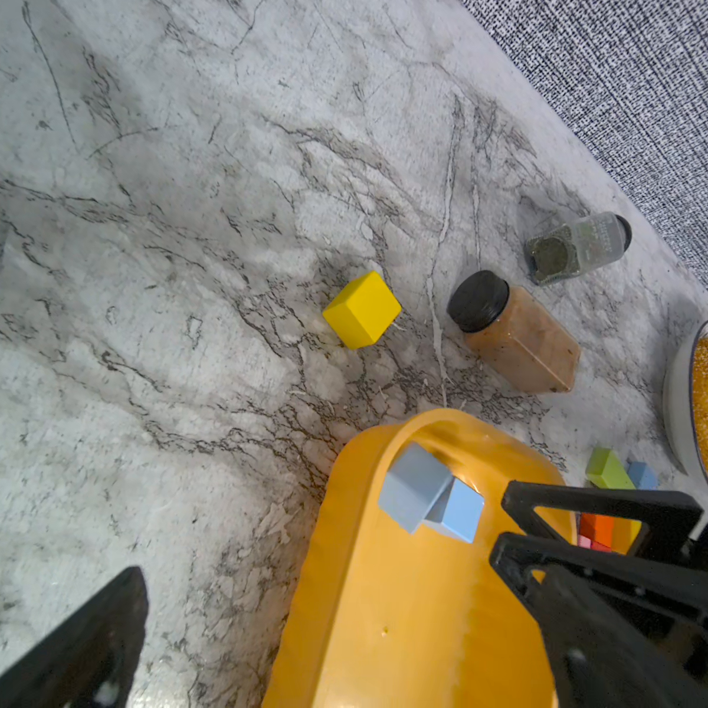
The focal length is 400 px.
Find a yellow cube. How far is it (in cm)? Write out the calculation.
Pixel: (364, 308)
Endpoints: (336, 332), (390, 290)
Span in the image = √((390 − 336)² + (332 − 290)²) = 68 px
True span ≈ 3.9 cm
Depth = focal length × true span / span in the image = 400 × 3.9 / 68 = 22.9 cm
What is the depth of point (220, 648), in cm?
19.8
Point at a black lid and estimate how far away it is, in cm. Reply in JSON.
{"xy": [478, 301], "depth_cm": 26.9}
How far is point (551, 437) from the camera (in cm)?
34.6
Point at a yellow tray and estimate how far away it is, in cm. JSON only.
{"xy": [407, 628], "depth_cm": 25.0}
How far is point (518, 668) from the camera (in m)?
0.256
